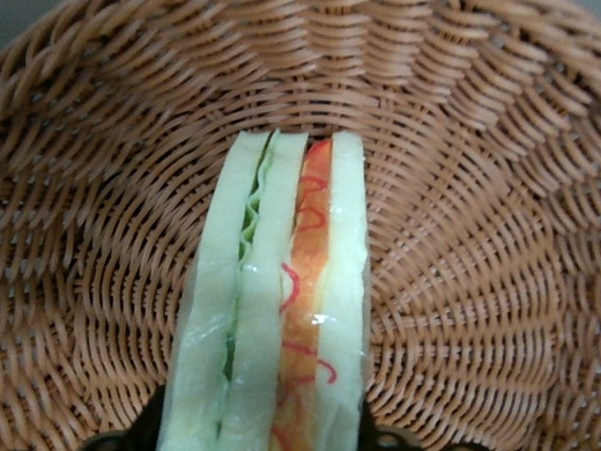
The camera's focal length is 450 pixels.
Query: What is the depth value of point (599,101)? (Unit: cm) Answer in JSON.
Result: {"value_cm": 14.7}
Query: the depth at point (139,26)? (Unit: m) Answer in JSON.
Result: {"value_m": 0.151}
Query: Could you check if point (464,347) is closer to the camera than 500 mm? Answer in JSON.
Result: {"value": true}
